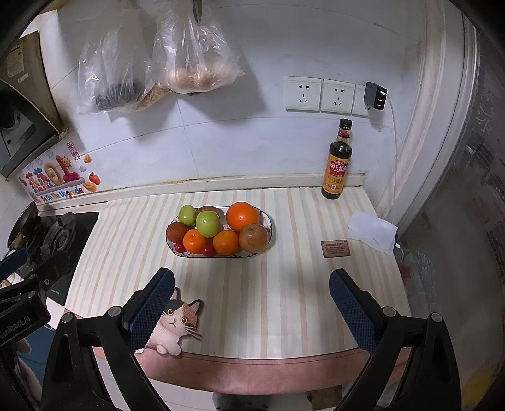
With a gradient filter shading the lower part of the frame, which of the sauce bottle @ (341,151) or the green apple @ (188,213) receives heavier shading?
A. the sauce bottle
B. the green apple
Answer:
B.
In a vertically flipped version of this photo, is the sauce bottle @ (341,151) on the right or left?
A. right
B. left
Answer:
A.
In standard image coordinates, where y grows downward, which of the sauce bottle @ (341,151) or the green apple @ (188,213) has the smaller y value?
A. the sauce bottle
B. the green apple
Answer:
A.
